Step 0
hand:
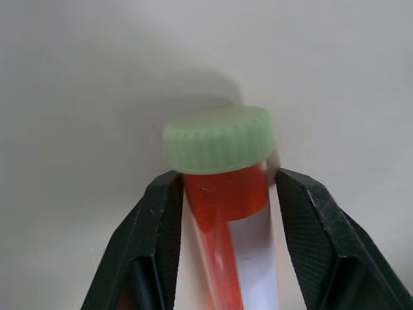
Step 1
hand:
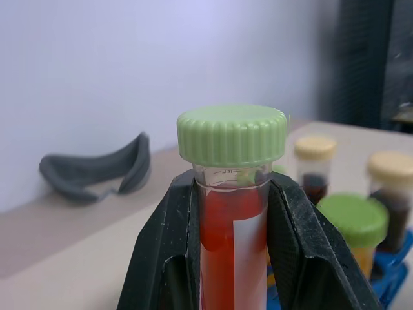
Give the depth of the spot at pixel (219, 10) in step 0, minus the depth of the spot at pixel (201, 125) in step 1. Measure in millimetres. 21
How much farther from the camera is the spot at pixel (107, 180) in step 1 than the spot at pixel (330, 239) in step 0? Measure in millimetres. 441
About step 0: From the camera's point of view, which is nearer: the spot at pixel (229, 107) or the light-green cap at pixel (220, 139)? light-green cap at pixel (220, 139)
